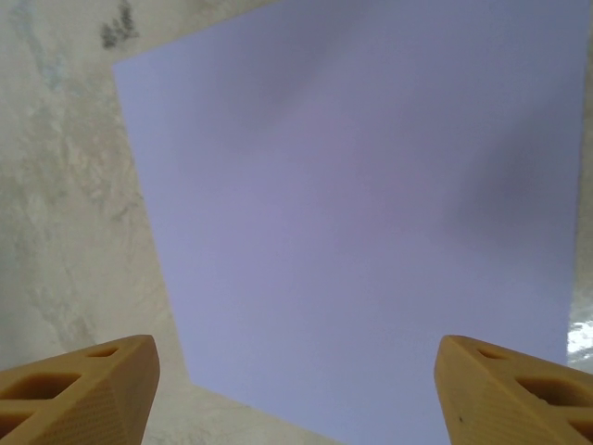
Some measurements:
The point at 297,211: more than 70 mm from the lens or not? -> Yes.
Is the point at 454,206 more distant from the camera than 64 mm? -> Yes.
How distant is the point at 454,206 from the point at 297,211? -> 61 mm.
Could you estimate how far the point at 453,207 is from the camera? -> 119 mm.
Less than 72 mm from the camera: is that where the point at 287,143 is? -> No.
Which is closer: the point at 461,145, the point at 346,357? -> The point at 461,145.
